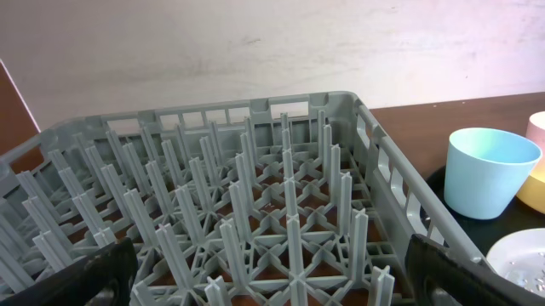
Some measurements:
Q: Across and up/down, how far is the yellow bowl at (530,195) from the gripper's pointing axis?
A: Right by 11.2 inches, down by 4.0 inches
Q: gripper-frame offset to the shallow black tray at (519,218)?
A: Right by 10.9 inches, down by 5.0 inches, forward by 6.8 inches
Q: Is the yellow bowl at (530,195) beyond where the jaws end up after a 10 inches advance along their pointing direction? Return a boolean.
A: False
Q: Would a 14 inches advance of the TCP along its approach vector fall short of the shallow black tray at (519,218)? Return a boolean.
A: False
